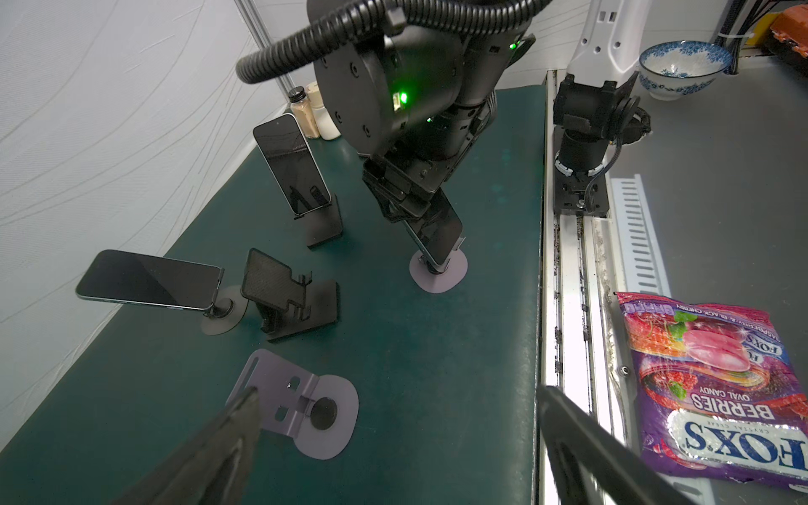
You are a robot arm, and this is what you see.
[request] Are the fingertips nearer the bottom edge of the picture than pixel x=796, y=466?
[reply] No.
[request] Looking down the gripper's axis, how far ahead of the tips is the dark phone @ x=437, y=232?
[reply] 256 millimetres in the pointing direction.
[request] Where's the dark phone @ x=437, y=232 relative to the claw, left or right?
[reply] Hmm, right.
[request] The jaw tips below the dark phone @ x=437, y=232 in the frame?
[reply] Yes.
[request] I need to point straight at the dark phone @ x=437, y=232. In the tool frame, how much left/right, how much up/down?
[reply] It's 51 millimetres to the right and 59 millimetres down.
